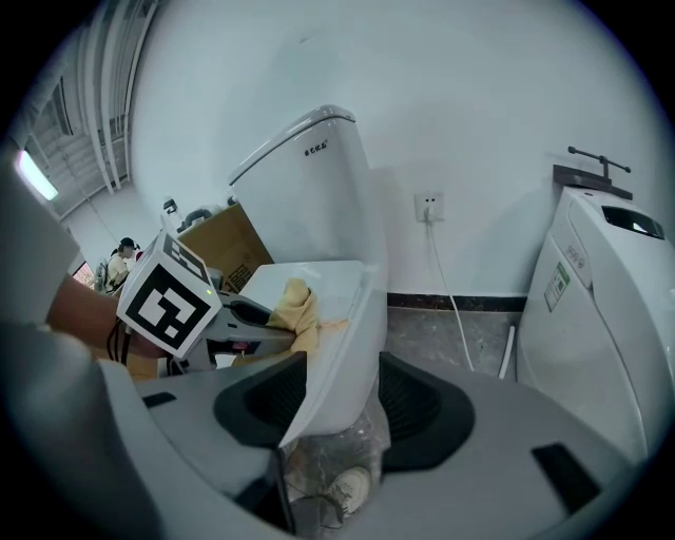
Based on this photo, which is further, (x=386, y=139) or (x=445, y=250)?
(x=445, y=250)

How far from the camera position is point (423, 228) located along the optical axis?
0.46m

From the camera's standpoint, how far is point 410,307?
2.253ft

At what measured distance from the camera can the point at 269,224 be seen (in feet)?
1.36

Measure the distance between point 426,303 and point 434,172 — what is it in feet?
1.67

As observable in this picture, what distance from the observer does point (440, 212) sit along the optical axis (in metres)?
0.41

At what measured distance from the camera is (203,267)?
0.444ft

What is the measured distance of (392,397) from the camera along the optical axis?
7.5 cm

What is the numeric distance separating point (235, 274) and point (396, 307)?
68.5cm

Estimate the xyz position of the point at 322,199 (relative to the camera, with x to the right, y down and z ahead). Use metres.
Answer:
(-0.035, -0.148, 0.304)

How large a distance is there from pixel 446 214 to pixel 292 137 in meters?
0.44

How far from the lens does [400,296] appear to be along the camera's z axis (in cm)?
67.7

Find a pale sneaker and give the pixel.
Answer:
(343, 488)

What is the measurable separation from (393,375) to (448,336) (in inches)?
24.98

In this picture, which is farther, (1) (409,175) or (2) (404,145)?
(1) (409,175)

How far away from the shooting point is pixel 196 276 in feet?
0.36

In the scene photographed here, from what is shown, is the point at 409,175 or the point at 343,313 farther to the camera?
the point at 409,175

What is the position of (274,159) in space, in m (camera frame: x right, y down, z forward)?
(-0.136, -0.237, 0.278)
